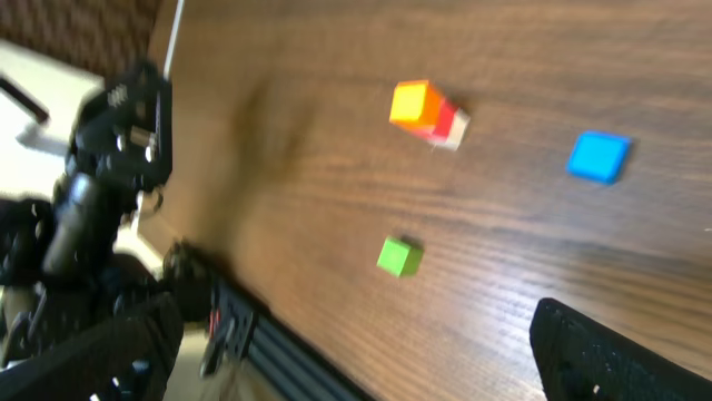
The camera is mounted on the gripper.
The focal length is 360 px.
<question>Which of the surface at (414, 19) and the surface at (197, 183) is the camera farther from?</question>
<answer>surface at (197, 183)</answer>
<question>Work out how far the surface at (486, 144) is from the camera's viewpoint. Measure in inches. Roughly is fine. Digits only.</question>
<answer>12</answer>
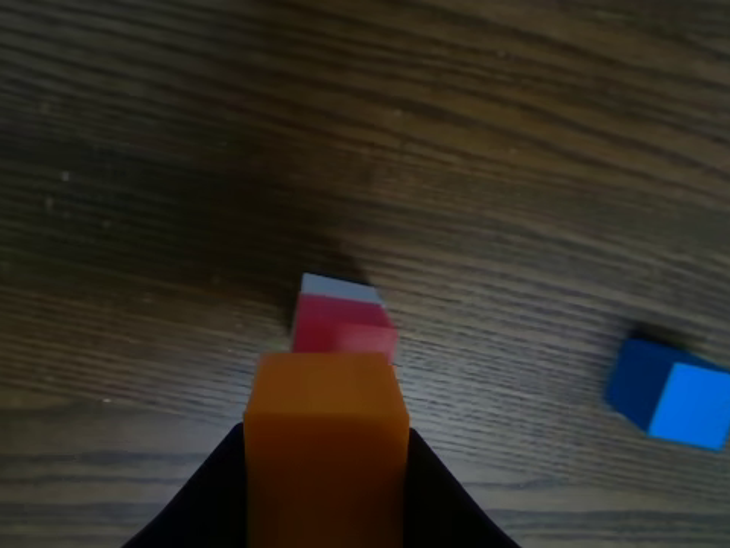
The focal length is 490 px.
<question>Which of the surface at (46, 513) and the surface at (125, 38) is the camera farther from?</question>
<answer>surface at (46, 513)</answer>
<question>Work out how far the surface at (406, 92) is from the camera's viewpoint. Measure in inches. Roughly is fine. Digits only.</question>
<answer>7</answer>
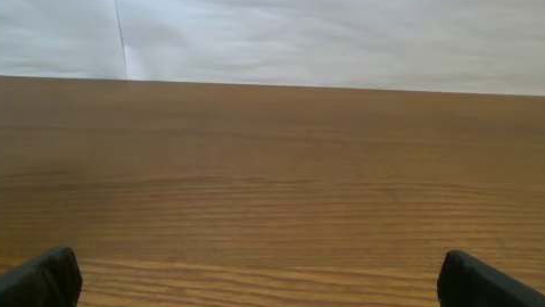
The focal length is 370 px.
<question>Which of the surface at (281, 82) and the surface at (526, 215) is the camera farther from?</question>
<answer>surface at (281, 82)</answer>
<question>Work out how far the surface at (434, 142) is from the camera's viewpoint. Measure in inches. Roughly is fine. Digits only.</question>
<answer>20</answer>
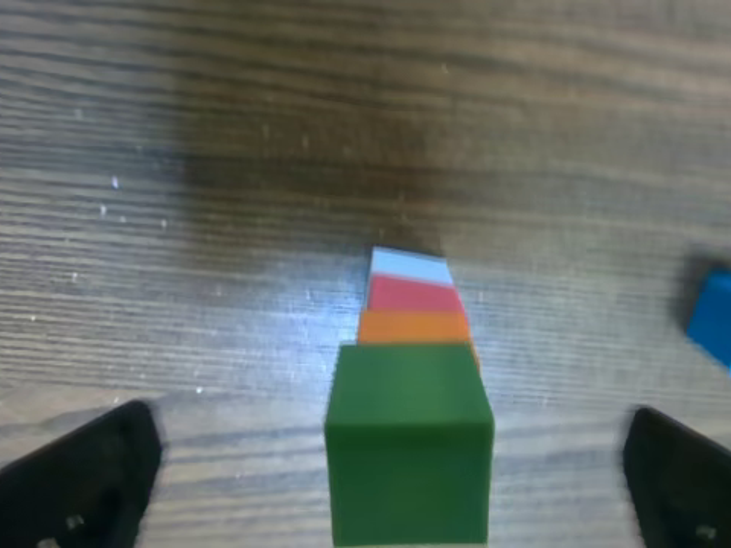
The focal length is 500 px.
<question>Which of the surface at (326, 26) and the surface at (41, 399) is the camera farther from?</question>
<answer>surface at (41, 399)</answer>
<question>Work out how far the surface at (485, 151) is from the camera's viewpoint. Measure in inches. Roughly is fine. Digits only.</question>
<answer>6</answer>
